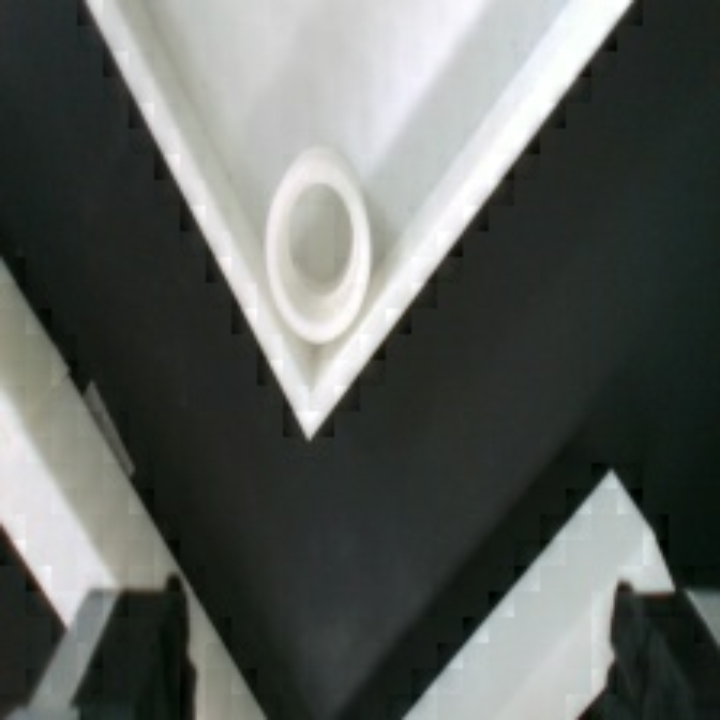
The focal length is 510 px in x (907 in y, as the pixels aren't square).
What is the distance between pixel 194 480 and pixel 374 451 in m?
0.06

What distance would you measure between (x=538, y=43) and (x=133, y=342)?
131 mm

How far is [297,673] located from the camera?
0.19 metres

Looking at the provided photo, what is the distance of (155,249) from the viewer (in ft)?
0.52

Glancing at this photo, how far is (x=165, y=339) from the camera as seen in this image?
164 mm

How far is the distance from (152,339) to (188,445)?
0.91 inches

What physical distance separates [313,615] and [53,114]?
0.407 ft

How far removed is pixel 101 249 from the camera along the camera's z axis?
157 millimetres

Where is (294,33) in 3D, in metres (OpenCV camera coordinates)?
(-0.019, -0.048, 0.136)

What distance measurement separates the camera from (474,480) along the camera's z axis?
17.5cm

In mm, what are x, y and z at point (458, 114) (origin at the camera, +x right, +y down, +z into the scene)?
(25, -37, 140)

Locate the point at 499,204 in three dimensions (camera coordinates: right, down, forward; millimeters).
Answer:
(41, -26, 155)

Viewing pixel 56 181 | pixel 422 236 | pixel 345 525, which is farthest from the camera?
pixel 345 525

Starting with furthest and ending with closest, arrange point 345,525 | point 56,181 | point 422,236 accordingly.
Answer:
point 345,525, point 56,181, point 422,236

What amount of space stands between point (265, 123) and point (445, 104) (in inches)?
1.95

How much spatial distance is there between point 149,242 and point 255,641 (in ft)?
0.29

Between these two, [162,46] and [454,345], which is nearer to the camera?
[162,46]

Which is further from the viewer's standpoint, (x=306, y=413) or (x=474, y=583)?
(x=474, y=583)

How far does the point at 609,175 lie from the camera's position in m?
0.15

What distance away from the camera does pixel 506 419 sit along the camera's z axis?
170mm

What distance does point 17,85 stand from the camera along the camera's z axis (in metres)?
0.15

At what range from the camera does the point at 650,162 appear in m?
0.15
